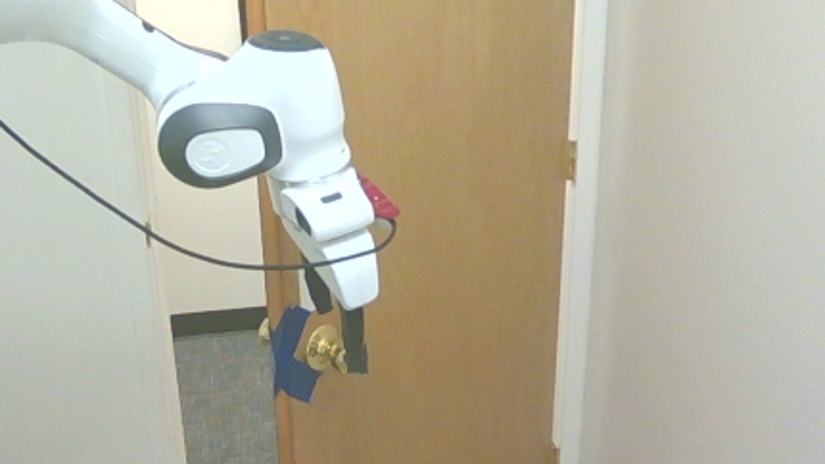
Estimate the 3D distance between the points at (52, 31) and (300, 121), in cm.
22.9
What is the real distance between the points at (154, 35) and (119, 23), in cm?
3.5
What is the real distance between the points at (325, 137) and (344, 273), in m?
0.130
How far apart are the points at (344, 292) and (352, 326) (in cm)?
9.3
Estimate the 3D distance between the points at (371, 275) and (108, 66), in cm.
32.3
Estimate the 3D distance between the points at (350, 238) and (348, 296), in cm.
5.6
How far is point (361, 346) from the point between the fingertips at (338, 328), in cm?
5.0
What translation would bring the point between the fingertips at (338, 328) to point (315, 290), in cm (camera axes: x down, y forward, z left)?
-4.3, 1.0, 2.8
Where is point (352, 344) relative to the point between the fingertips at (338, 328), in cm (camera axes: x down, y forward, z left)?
1.0, -4.8, -1.9
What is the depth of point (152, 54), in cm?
73.3
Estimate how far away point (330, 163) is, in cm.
72.3
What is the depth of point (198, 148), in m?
0.662
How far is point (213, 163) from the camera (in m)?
0.672
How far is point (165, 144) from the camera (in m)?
0.666
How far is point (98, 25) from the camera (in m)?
0.696
